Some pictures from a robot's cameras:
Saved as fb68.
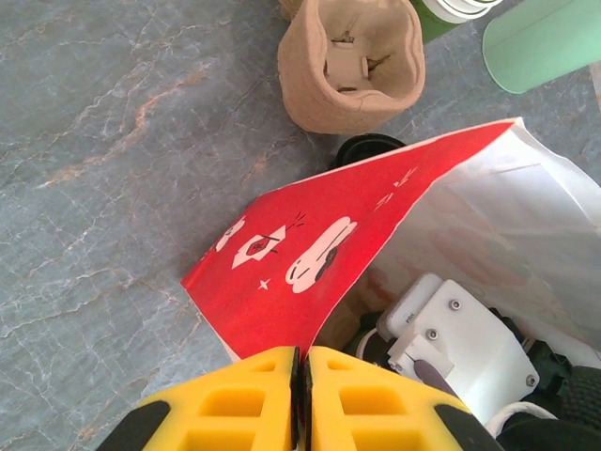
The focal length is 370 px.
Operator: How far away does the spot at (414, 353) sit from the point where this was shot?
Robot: Around 17.0 centimetres.
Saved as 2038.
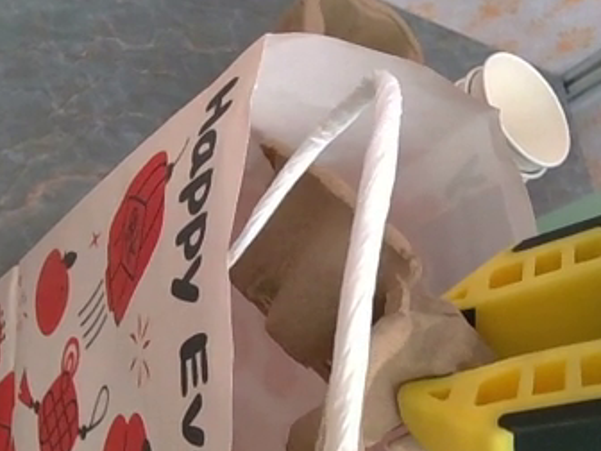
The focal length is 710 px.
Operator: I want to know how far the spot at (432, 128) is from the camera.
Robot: The depth is 23.8 centimetres.
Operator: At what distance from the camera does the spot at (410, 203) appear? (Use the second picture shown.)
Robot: 25.0 centimetres or so.
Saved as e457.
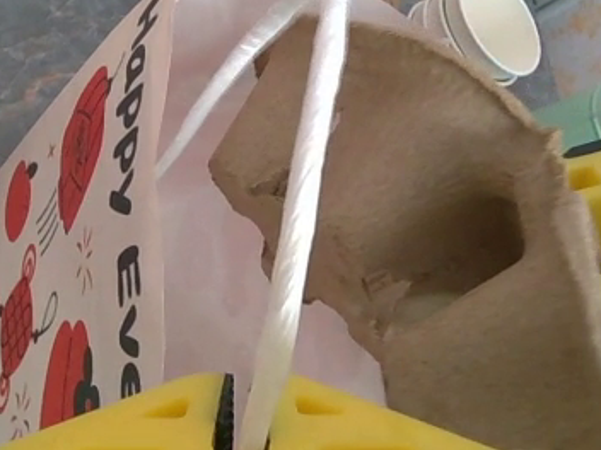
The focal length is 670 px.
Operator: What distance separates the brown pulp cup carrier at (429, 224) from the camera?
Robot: Around 15.4 centimetres.
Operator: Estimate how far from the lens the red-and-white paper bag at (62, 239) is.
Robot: Maybe 20.0 centimetres.
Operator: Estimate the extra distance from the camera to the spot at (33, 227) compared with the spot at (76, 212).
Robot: 3.6 centimetres, approximately.
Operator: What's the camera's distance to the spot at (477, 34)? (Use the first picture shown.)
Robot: I'd estimate 47.9 centimetres.
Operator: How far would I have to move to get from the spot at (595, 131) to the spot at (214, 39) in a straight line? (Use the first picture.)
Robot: It's about 57.9 centimetres.
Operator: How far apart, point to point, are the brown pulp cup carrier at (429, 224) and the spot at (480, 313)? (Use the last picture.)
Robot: I'd say 2.5 centimetres.
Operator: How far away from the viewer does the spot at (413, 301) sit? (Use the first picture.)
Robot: It's about 18.4 centimetres away.
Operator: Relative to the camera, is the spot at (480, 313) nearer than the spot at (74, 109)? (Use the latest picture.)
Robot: yes
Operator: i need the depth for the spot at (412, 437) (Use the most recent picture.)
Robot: 7.4 centimetres or so.
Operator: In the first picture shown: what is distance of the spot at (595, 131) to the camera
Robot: Looks like 56.2 centimetres.
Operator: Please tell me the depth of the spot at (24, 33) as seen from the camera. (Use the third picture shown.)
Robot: 42.0 centimetres from the camera.
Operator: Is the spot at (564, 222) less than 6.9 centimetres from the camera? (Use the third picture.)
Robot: no
